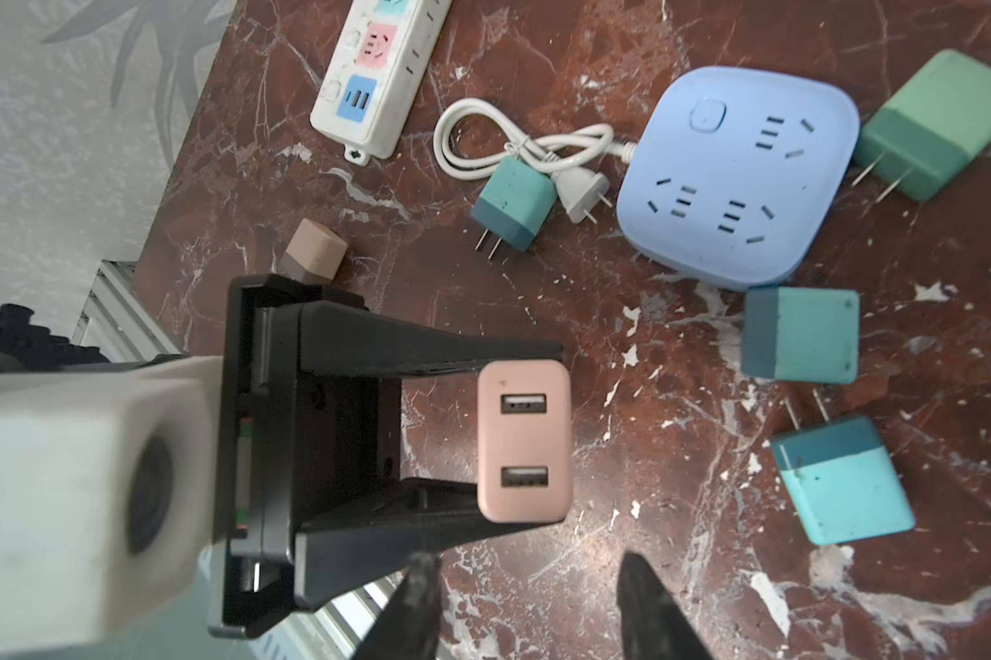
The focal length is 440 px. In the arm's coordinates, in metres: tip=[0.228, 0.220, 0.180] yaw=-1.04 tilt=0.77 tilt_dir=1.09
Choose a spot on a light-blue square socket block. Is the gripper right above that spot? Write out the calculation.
Light-blue square socket block: at (737, 177)
Spot straight below the gripper: (658, 466)
Offset right in the picture ≈ 0.051 m
Offset up in the picture ≈ 0.139 m
Picture right, in the arm's axes = (cos(yaw), sin(yaw)) = (cos(-1.04), sin(-1.04)) = (0.506, -0.862)
Picture up, in the arm's axes = (-sin(yaw), cos(yaw)) = (0.862, 0.506)
Move = offset right × picture right + offset up × picture up = 0.051 × (0.506, -0.862) + 0.139 × (0.862, 0.506) = (0.146, 0.026) m
New position = tip + move = (0.228, 0.220) + (0.146, 0.026) = (0.374, 0.246) m
Length of the move = √(0.146² + 0.026²) = 0.148 m
Lined up (within 0.02 m)? 0.148 ≥ 0.02, so no
